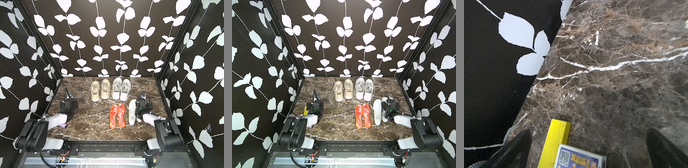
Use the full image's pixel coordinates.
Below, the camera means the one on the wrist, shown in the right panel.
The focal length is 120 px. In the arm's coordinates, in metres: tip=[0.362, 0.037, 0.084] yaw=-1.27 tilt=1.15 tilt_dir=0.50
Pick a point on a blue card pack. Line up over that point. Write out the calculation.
Blue card pack: pixel (578, 162)
Where the gripper would land: (610, 143)
Offset right in the image ≈ -0.035 m
Offset up in the image ≈ -0.017 m
Image right, in the arm's axes = (cos(yaw), sin(yaw)) = (cos(-1.27), sin(-1.27)) = (0.296, -0.955)
Image up, in the arm's axes = (-sin(yaw), cos(yaw)) = (0.955, 0.296)
Move = offset right × image right + offset up × image up = -0.035 × (0.296, -0.955) + (-0.017) × (0.955, 0.296) = (-0.027, 0.028) m
Goal = tip + move = (0.362, 0.037) + (-0.027, 0.028) = (0.335, 0.065) m
Length of the move = √((-0.027)² + 0.028²) = 0.039 m
Lined up to begin with (within 0.02 m)? 0.039 ≥ 0.02, so no
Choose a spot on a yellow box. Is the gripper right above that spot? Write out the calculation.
Yellow box: pixel (554, 144)
Where the gripper would land: (610, 143)
Offset right in the image ≈ -0.075 m
Offset up in the image ≈ 0.001 m
Image right, in the arm's axes = (cos(yaw), sin(yaw)) = (cos(-1.27), sin(-1.27)) = (0.296, -0.955)
Image up, in the arm's axes = (-sin(yaw), cos(yaw)) = (0.955, 0.296)
Move = offset right × image right + offset up × image up = -0.075 × (0.296, -0.955) + 0.001 × (0.955, 0.296) = (-0.021, 0.072) m
Goal = tip + move = (0.362, 0.037) + (-0.021, 0.072) = (0.341, 0.109) m
Length of the move = √((-0.021)² + 0.072²) = 0.075 m
Lined up (within 0.02 m)? 0.075 ≥ 0.02, so no
